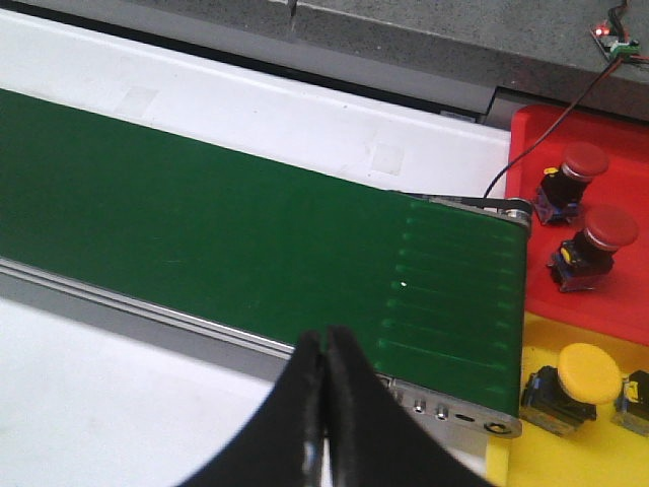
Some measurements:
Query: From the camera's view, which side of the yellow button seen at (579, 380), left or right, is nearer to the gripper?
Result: Left.
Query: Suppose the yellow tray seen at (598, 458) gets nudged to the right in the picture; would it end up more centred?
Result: No.
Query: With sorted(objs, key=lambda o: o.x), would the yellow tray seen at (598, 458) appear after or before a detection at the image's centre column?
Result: After.
